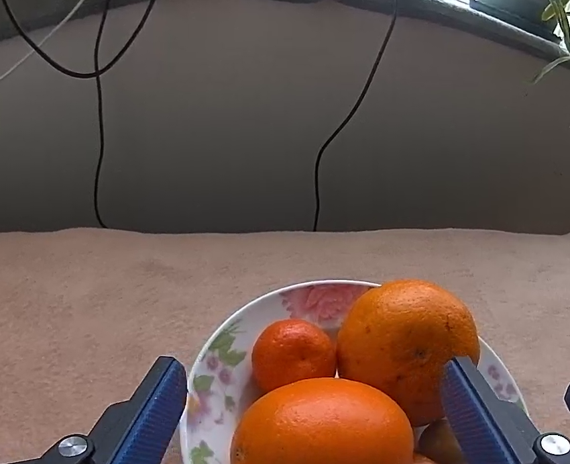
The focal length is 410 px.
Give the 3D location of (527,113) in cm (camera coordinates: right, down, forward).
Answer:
(31.2, -15.9, 45.7)

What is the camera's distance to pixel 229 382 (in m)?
0.19

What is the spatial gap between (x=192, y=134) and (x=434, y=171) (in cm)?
29.0

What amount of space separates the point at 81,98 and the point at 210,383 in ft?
0.97

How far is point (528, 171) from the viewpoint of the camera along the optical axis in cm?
52.0

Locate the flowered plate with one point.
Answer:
(215, 451)

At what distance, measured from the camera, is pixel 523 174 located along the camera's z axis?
0.52 metres

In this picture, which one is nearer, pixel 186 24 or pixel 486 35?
pixel 186 24

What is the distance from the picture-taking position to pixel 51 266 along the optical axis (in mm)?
248

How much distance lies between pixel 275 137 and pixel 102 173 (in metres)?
0.18

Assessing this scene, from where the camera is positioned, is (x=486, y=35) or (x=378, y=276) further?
(x=486, y=35)

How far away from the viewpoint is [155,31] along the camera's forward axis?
0.32 metres

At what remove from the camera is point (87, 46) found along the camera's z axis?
0.32 meters

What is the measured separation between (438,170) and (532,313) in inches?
9.47

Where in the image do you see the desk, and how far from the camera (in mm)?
(21,310), 215 mm

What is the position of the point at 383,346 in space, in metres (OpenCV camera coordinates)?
(0.044, 0.051, 0.176)

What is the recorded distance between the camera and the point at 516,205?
558 millimetres

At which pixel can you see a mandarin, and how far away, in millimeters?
[294, 354], 181 millimeters

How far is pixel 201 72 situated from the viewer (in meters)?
0.35
